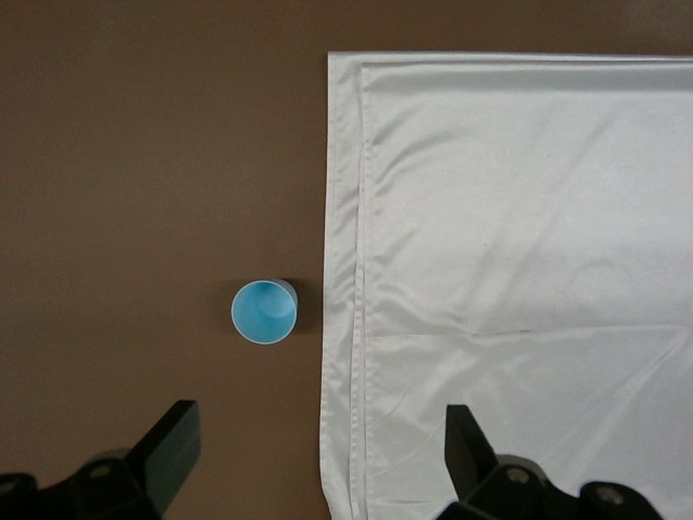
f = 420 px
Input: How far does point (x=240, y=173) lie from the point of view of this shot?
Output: Estimated at 554 mm.
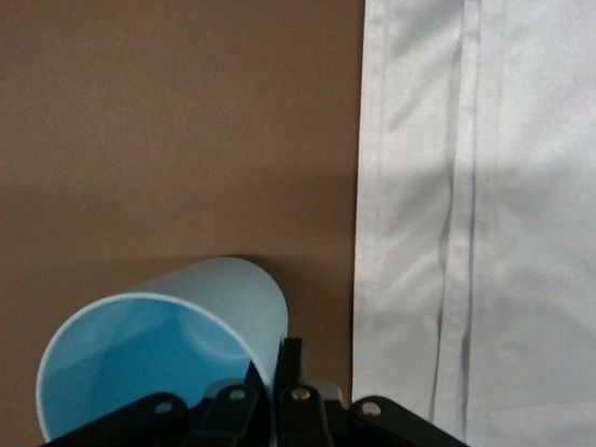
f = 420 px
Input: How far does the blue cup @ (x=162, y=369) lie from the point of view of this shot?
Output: Estimated at 189 mm.
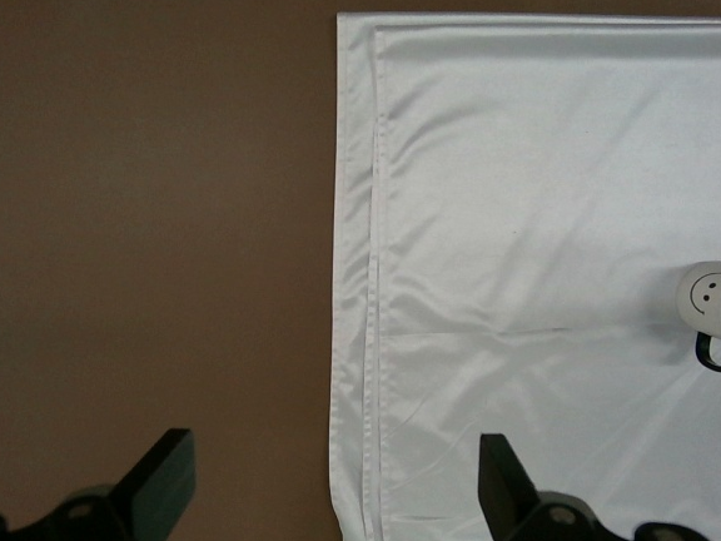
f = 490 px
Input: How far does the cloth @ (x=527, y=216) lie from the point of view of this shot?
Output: Estimated at 570 mm.
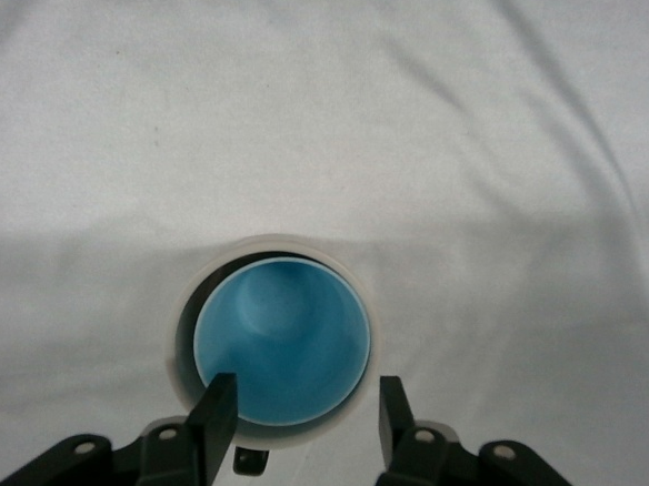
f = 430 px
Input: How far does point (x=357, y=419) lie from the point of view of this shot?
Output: Estimated at 286 mm.
